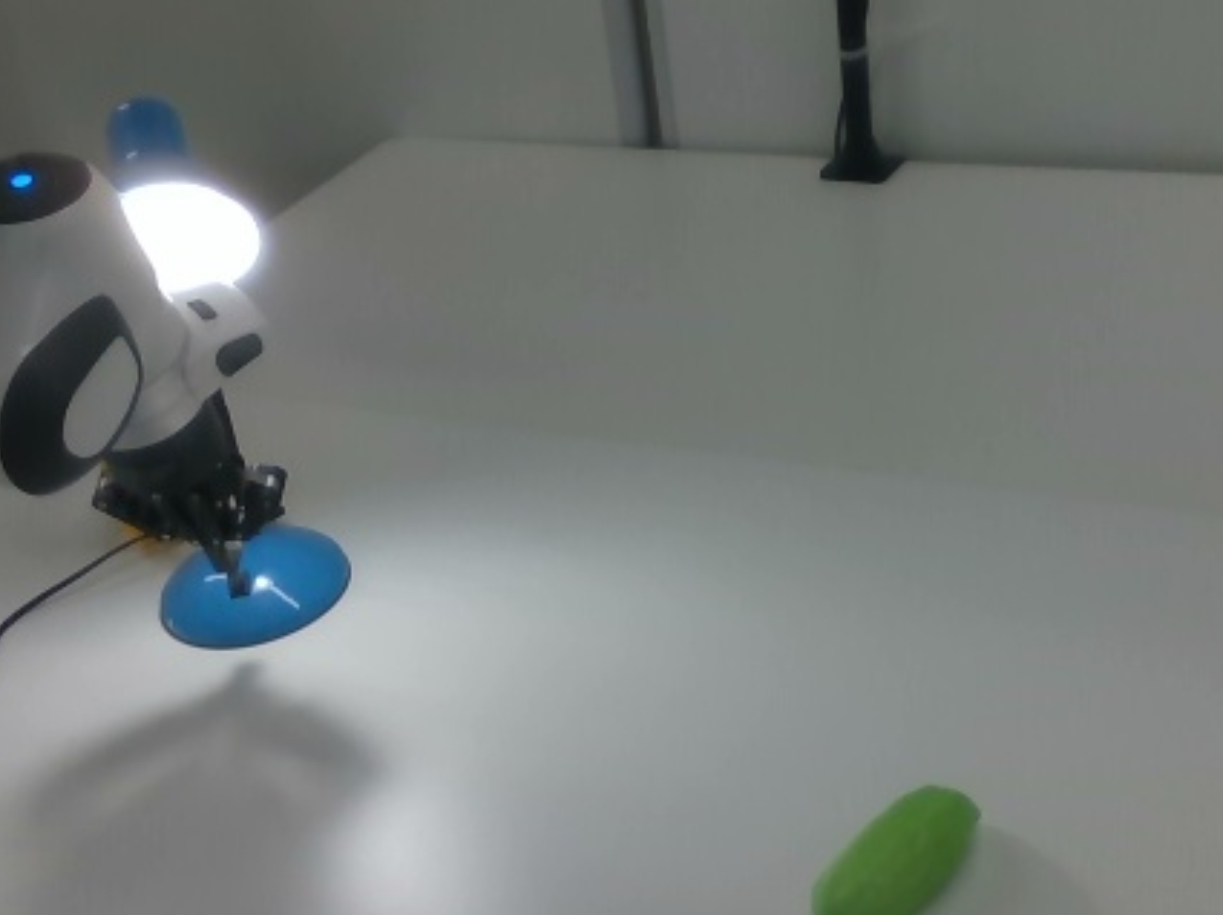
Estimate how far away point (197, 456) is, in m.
1.077
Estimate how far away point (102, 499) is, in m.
1.141
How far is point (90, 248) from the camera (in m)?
0.925
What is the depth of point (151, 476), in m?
1.072
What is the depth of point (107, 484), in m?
1.143
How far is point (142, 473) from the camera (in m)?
1.069
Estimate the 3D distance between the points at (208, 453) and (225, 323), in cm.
8.7
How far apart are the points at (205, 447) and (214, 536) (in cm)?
10.5
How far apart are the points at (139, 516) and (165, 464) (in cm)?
10.2
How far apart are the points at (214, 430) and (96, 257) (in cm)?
18.0
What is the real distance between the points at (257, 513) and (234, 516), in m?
0.034
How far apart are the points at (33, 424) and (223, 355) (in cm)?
17.1
